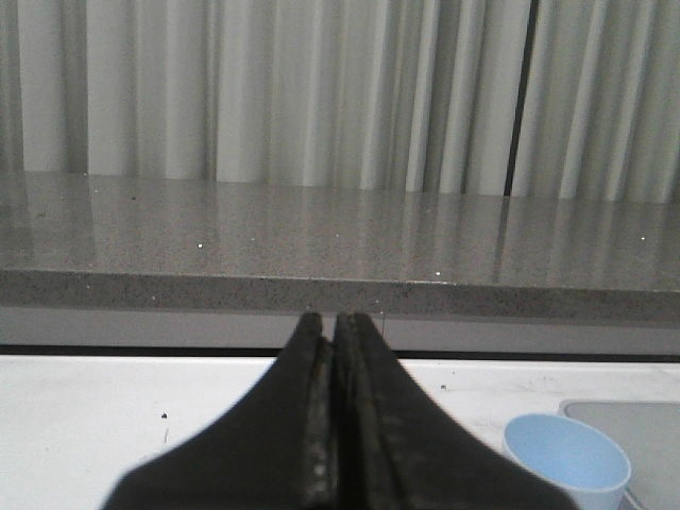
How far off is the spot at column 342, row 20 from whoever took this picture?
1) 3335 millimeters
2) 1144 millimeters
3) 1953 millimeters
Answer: 2
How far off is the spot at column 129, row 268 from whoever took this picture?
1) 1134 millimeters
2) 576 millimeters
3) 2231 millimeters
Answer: 2
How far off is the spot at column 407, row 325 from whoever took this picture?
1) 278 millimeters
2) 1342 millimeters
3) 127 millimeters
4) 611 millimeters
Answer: 4
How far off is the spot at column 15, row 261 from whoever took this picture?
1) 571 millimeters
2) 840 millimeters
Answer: 1
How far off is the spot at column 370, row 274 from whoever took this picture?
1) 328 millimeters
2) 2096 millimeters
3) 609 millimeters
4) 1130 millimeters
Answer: 3
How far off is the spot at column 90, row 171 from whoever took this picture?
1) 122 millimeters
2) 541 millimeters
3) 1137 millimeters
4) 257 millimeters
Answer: 3
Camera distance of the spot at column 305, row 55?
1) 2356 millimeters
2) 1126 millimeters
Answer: 2
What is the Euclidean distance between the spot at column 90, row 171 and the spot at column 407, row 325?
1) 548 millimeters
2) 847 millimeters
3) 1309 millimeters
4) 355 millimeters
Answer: 2
